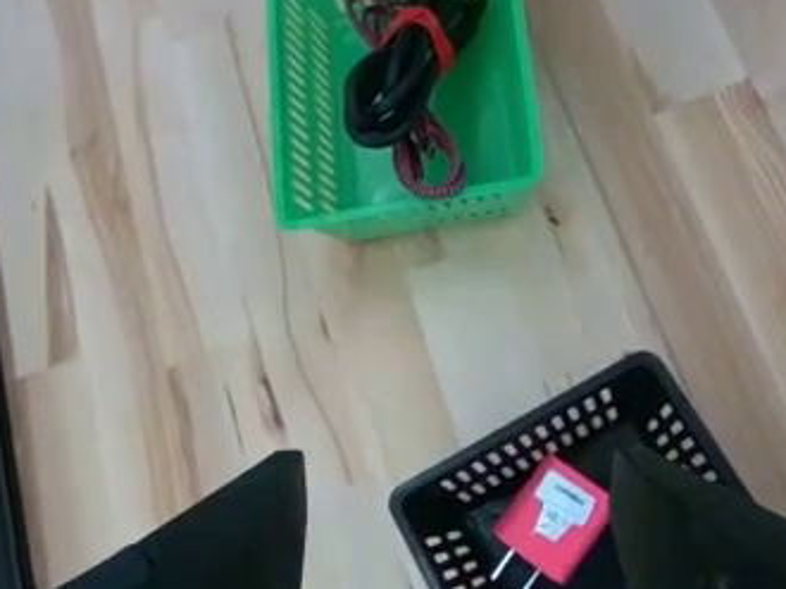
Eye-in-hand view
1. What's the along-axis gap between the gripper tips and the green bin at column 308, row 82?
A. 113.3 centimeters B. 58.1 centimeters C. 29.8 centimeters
C
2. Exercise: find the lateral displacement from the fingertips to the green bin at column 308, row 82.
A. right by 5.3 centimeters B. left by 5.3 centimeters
B
